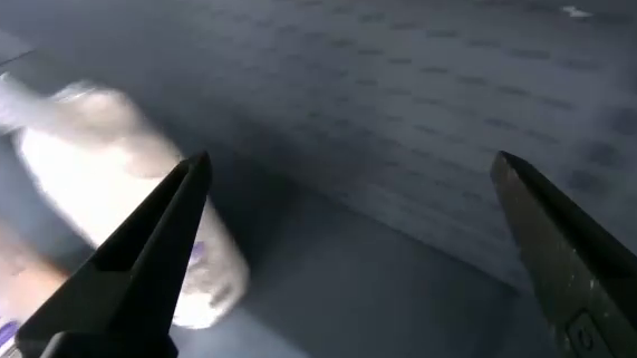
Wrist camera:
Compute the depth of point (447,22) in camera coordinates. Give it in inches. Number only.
9.1
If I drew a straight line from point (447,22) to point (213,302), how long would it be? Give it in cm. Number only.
27.1
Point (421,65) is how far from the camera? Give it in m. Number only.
0.257
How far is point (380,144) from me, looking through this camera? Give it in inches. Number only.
12.4
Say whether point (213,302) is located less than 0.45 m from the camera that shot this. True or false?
true
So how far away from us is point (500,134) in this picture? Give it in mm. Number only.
251
